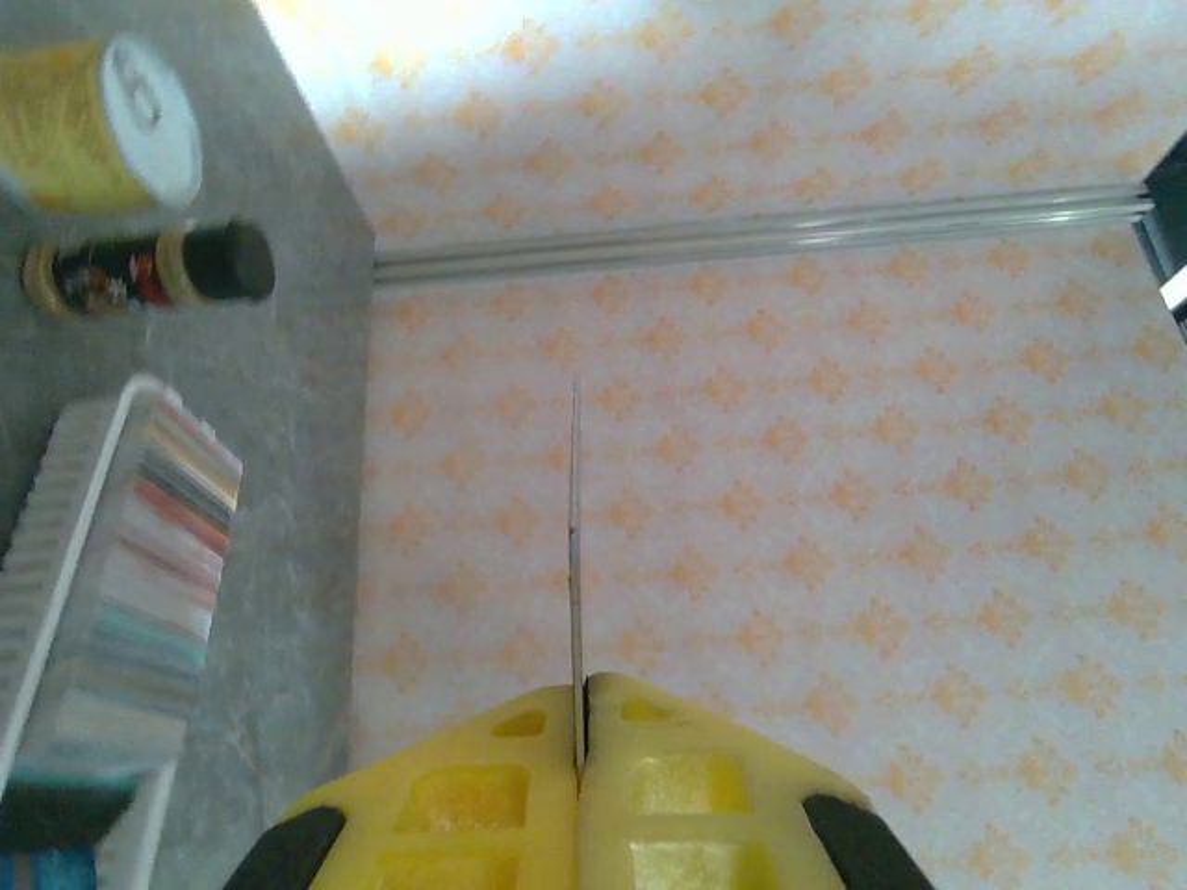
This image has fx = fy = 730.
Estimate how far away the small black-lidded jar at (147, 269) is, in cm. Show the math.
True span ≈ 3.2 cm
Edge pixels: (144, 237), (151, 307)
Apparent span = √((151 − 144)² + (307 − 237)²) = 70 px
Depth = focal length × true span ÷ apparent span = 730 × 3.2 ÷ 70 = 33.4 cm
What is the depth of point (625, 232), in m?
0.905
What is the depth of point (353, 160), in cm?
77.9
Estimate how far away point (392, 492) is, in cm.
83.4
